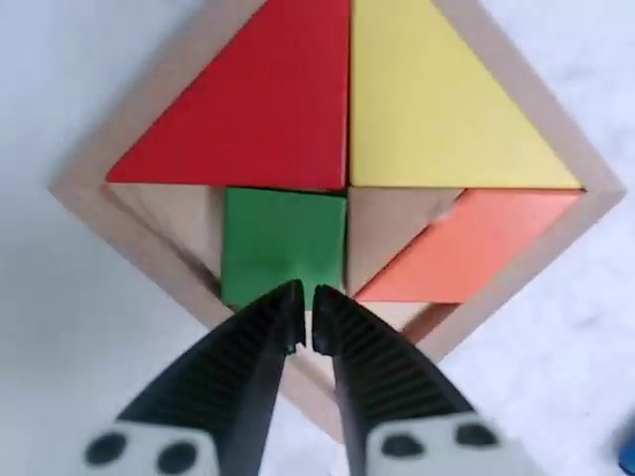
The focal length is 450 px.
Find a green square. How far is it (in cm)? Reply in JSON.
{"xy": [283, 243], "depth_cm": 13.7}
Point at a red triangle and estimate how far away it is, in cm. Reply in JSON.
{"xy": [253, 110], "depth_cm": 12.7}
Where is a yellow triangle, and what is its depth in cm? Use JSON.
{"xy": [437, 110], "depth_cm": 12.8}
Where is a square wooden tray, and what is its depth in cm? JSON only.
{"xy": [80, 191], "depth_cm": 13.5}
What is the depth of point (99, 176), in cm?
13.3
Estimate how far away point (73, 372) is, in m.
0.15
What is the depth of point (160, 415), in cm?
8.2
